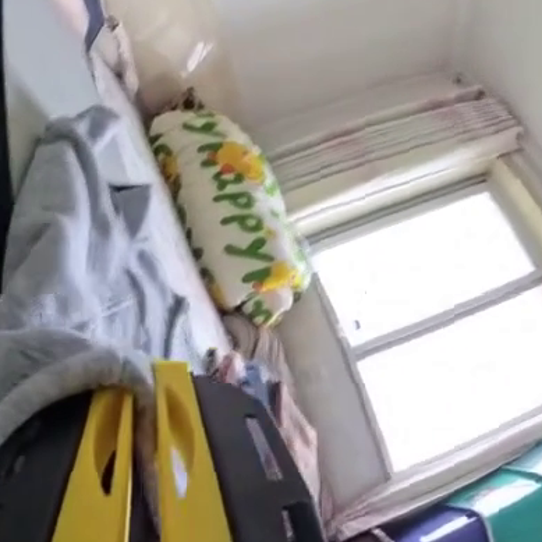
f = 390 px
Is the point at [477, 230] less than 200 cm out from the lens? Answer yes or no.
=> No.
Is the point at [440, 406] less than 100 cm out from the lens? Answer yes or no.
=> No.
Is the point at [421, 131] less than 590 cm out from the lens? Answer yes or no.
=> Yes.
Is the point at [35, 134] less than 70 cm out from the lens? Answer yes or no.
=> Yes.
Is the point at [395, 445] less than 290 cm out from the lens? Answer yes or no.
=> Yes.
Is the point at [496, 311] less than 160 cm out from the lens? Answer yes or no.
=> No.
